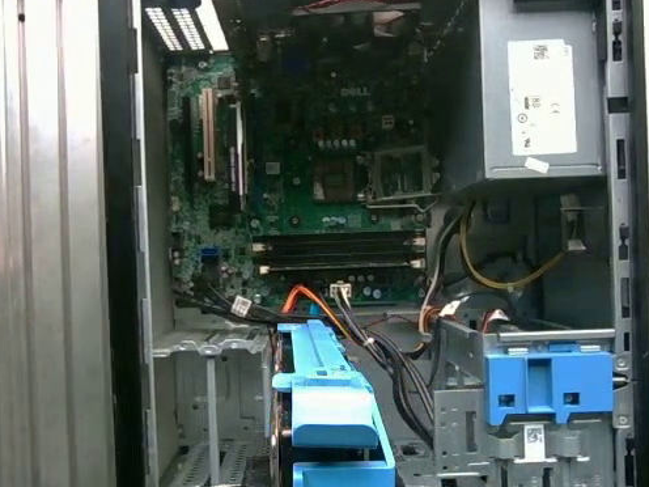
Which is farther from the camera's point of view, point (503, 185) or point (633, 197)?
point (503, 185)

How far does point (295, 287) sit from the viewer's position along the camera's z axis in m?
0.470

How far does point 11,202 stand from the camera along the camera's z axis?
506mm

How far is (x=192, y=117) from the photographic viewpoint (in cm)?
49.5

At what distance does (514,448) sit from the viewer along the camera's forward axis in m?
0.354

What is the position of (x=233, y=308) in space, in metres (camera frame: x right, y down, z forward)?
(-0.076, 0.054, 0.426)

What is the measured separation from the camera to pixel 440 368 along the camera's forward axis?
0.438 meters

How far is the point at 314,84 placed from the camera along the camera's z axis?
0.503 metres

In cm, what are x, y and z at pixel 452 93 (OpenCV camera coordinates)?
(10.3, -12.2, 43.7)

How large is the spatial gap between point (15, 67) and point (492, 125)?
465 millimetres

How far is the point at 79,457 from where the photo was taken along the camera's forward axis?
0.501 metres

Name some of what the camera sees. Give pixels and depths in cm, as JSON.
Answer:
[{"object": "blue carrier", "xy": [326, 427], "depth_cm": 10.9}]

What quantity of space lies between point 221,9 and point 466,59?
0.191m

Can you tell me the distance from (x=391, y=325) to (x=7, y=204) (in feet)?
1.331

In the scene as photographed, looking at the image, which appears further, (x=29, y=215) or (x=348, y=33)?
(x=29, y=215)

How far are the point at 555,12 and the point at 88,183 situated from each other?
0.431 metres

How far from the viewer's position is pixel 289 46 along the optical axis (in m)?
0.487

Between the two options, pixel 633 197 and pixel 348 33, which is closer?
pixel 633 197
